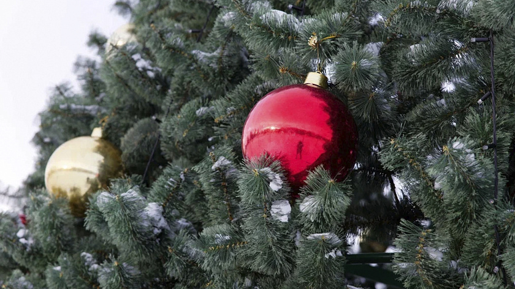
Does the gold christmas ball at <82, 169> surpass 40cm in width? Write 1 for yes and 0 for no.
0
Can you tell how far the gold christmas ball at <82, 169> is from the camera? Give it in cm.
Its depth is about 176.0cm.
